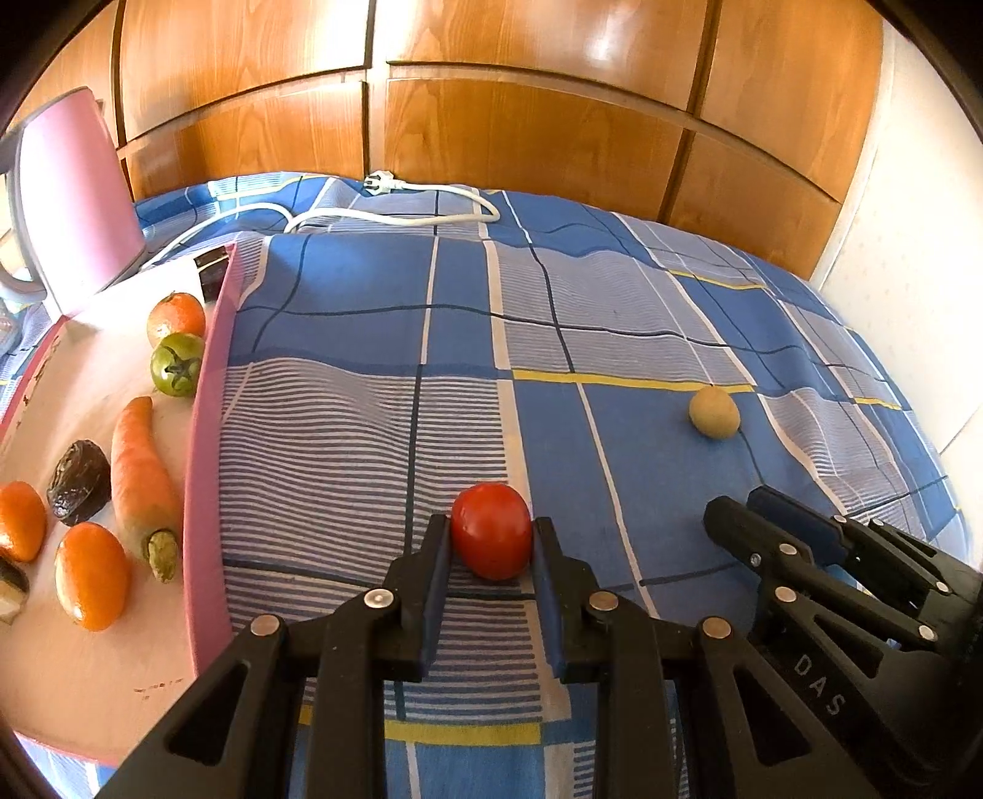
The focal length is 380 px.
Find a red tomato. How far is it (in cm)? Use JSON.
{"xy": [491, 538], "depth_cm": 10.7}
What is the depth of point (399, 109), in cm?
29.7
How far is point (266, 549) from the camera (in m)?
0.109
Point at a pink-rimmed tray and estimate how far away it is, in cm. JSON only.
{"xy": [205, 430], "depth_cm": 11.6}
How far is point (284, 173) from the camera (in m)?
0.323
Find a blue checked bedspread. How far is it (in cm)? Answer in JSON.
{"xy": [614, 320], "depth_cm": 22.9}
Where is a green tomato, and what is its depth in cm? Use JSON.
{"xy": [177, 363], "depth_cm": 12.5}
